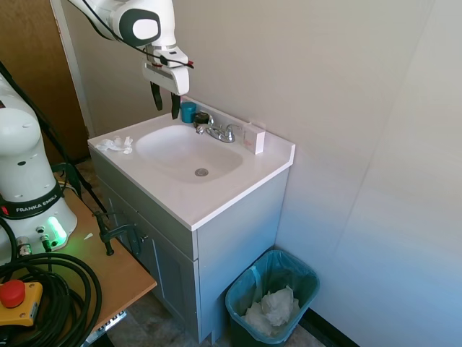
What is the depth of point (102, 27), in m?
0.719
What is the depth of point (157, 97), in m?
0.921
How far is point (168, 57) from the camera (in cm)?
76.2
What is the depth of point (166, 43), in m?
0.768
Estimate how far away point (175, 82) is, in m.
0.787
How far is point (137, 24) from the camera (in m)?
0.674
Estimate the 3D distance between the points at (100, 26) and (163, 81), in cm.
20.4
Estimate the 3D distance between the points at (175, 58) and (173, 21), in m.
0.099
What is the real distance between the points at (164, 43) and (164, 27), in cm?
3.9
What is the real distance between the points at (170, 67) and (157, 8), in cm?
14.2
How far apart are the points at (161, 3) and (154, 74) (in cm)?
20.2
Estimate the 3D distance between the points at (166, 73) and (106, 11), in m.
0.203
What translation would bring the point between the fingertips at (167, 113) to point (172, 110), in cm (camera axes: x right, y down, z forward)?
2.7, 0.3, -4.7
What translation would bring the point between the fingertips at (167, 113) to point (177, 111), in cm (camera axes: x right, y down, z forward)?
4.1, 0.4, -3.9
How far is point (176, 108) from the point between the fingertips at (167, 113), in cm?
6.5
